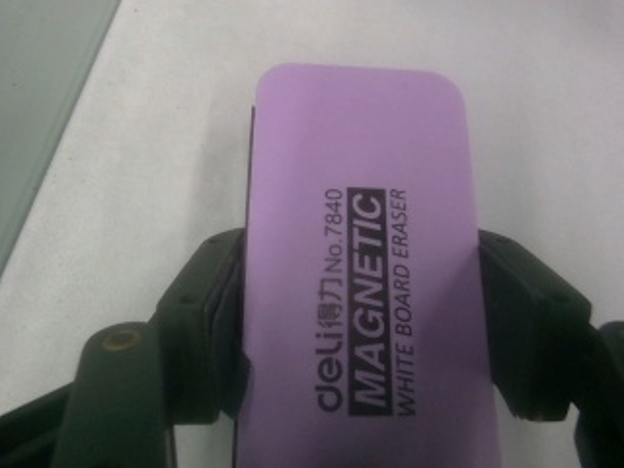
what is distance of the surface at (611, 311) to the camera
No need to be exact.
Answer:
5 in.
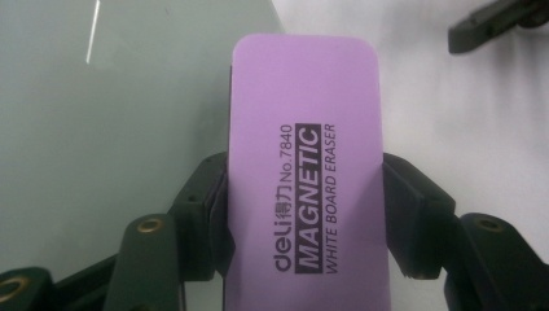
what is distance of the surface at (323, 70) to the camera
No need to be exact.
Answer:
3 in.
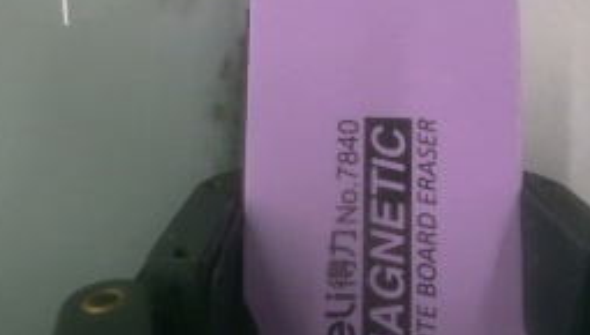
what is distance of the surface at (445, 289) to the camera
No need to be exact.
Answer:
3 in.
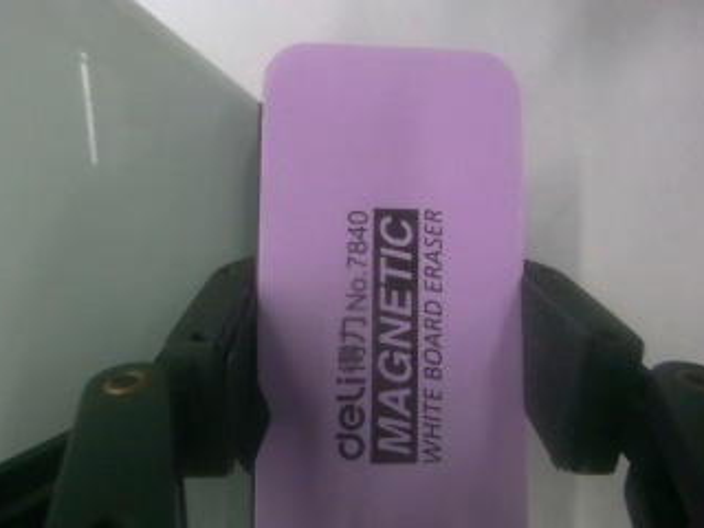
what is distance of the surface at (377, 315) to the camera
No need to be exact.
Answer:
3 in.
